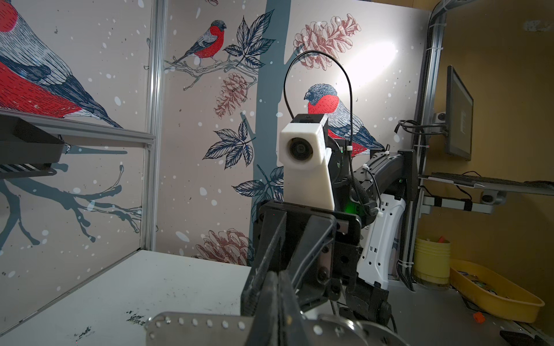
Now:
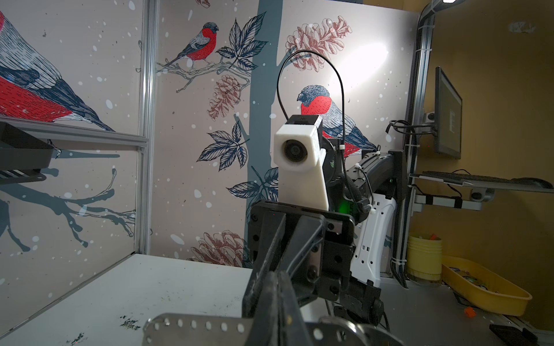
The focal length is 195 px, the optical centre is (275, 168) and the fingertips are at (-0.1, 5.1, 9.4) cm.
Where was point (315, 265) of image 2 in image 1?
[326, 266]
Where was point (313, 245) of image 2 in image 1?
[324, 245]
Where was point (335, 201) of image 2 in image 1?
[341, 201]
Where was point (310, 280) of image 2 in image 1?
[320, 282]
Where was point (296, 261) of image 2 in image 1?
[306, 262]
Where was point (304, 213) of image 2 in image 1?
[314, 213]
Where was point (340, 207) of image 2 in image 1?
[347, 208]
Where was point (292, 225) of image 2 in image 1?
[301, 224]
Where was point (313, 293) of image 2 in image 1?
[323, 295]
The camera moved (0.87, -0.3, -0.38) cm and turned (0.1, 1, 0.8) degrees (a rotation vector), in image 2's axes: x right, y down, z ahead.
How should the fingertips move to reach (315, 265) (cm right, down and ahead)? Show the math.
In image 1: (326, 266)
Lens distortion: small
With the camera's turn undone = (326, 266) rotated by (-0.1, -1, -0.8) degrees = (324, 265)
Parallax in x = 324 - 315 = 9 px, too small to triangulate
Estimated depth ≈ 16.2 cm
Right of the camera ≈ 3.3 cm
Down from the camera ≈ 7.5 cm
From the fingertips = (right, down, depth) - fingertips = (3.3, 7.5, 16.2) - (-0.1, 5.1, 9.4) = (3.4, 2.4, 6.8) cm
Is that point where the fingertips would close? no
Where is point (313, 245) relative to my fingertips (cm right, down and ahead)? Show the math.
In image 1: (324, 245)
Lens distortion: small
With the camera's turn undone = (324, 245) rotated by (-0.1, -1, -0.8) degrees = (321, 244)
Parallax in x = 321 - 313 = 8 px, too small to triangulate
Estimated depth ≈ 15.2 cm
Right of the camera ≈ 3.0 cm
Down from the camera ≈ 5.6 cm
From the fingertips = (right, down, depth) - fingertips = (3.0, 5.6, 15.2) - (-0.1, 5.1, 9.4) = (3.1, 0.5, 5.8) cm
Is that point where the fingertips would close? no
